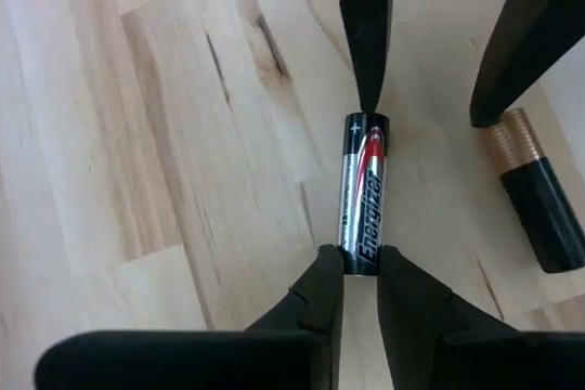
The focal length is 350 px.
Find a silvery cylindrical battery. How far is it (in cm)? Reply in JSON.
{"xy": [366, 125], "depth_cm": 10.5}
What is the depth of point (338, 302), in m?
0.071
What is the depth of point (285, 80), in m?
0.123
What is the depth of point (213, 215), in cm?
12.1
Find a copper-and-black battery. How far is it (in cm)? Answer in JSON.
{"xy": [549, 221], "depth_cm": 9.9}
